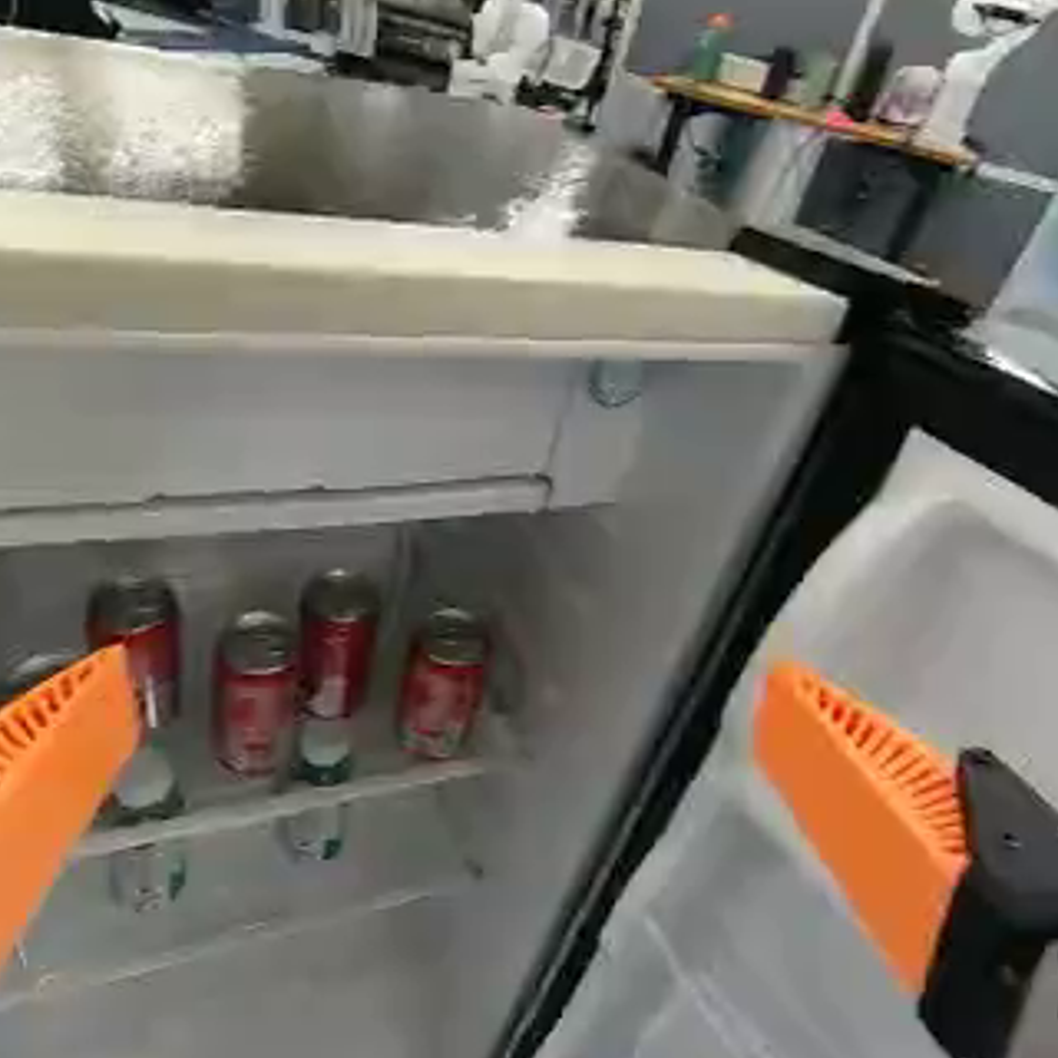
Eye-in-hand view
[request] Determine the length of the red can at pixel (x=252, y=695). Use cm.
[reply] 11.5
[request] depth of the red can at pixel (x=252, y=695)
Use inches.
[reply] 19.4
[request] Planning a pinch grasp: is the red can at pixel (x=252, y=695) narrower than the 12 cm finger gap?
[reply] yes
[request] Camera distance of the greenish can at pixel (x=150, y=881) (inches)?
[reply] 23.8
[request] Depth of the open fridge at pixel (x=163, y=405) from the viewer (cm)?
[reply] 32.6
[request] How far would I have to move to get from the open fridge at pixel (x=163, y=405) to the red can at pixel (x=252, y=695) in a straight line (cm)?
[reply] 23.3
